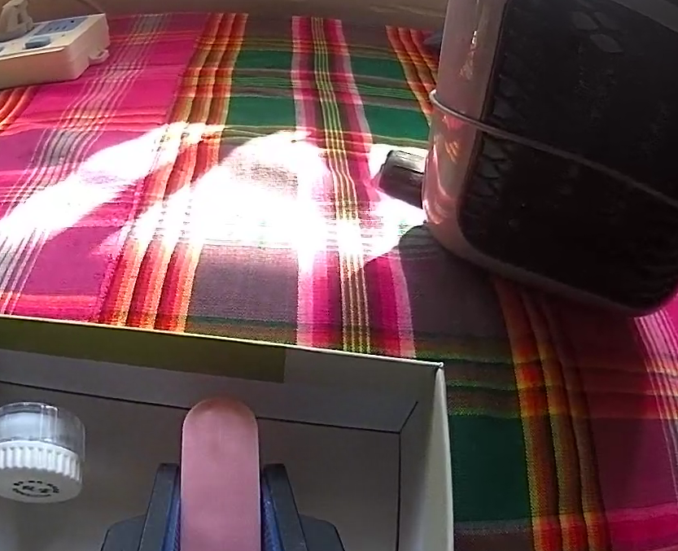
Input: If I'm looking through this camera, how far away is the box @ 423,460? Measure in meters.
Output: It's about 0.112 m away.
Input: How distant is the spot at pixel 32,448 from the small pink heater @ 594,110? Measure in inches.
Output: Approximately 6.9 in.
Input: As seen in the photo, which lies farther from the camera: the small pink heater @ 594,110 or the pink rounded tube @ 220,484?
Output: The small pink heater is farther.
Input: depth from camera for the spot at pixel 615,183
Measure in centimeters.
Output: I'd estimate 14.2 cm.
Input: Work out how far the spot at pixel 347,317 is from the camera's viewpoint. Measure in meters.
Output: I'd say 0.167 m.
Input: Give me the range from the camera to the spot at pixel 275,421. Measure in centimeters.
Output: Somewhere near 13.3 cm.
